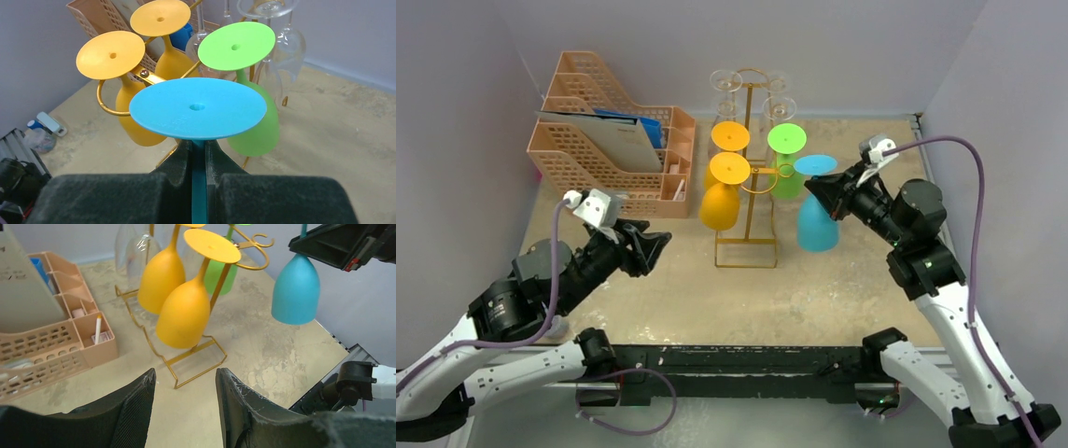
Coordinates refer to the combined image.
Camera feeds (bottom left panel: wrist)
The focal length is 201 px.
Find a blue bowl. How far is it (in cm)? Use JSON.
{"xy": [296, 288], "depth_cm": 32.3}
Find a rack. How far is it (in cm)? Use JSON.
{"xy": [186, 381], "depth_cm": 50.4}
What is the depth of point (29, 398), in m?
0.406
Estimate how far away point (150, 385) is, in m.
0.121
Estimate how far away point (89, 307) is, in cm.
52.2
